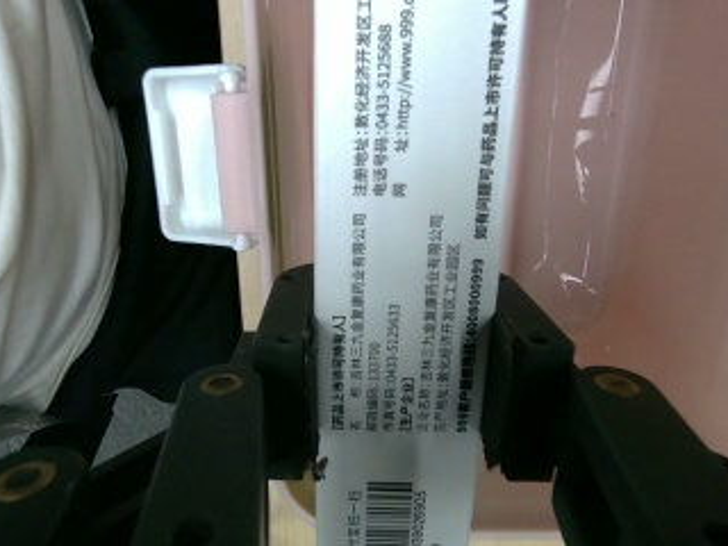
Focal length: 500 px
**is the spot at (629,153) behind the white carton at (410,171) depth-wise
A: No
B: Yes**
B

**Is the spot at (597,376) in excess of 48mm from the lens?
A: No
B: Yes**
B

**Let me know the depth of the spot at (146,319).
A: 594mm
B: 322mm
C: 1096mm**
B

**distance camera the spot at (447,308)
A: 137mm
B: 82mm**
B

**The spot at (390,210) to the white carton at (410,171), how far? Roughly is fine.**
7mm

**Say the depth of the spot at (390,210).
A: 25mm
B: 44mm
C: 77mm**
C

**Estimate how far from the lens the spot at (394,326) is.
A: 53mm
B: 83mm
C: 128mm**
B

**Estimate the camera's range to the spot at (296,335).
A: 42mm
B: 76mm
C: 13mm
D: 23mm**
B

